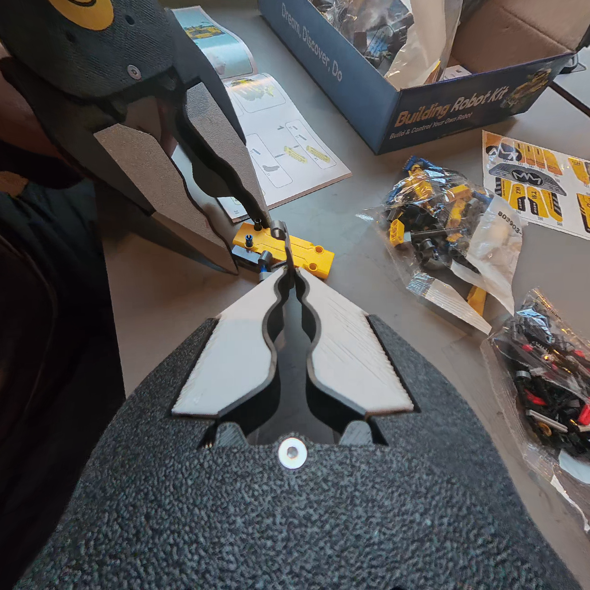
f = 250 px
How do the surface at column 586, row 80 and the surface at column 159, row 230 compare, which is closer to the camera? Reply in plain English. In the comparison between the surface at column 586, row 80 and the surface at column 159, row 230, the closer to the camera is the surface at column 159, row 230.
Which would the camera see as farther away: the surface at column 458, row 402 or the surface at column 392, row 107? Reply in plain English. Between the surface at column 458, row 402 and the surface at column 392, row 107, the one lying at greater depth is the surface at column 392, row 107.
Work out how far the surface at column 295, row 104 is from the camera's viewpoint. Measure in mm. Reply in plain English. The depth of the surface at column 295, row 104 is 278 mm.
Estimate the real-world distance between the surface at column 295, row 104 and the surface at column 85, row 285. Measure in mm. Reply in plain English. The surface at column 85, row 285 lies at a distance from the surface at column 295, row 104 of about 313 mm.
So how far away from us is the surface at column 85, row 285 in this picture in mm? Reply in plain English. The surface at column 85, row 285 has a depth from the camera of 281 mm.
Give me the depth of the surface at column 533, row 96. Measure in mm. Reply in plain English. The distance from the camera to the surface at column 533, row 96 is 283 mm.
